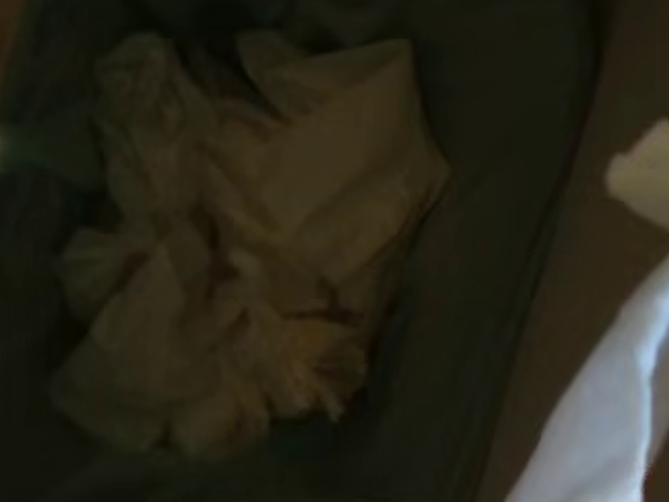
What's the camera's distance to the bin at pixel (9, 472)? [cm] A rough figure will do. Depth: 61 cm.
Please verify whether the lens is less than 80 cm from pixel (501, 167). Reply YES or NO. YES
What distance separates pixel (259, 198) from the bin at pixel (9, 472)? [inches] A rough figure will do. It's about 9 in.
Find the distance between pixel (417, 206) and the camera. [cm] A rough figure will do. It's roughly 76 cm from the lens.
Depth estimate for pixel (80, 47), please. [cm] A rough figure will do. Roughly 62 cm.
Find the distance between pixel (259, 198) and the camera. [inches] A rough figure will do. Maybe 29 in.
